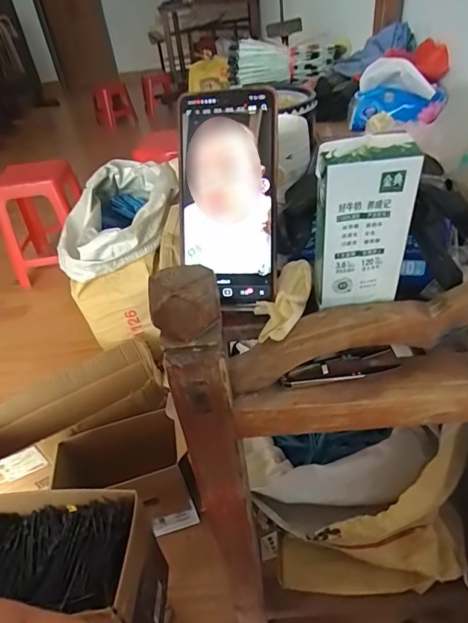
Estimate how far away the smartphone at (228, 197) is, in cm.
32.3
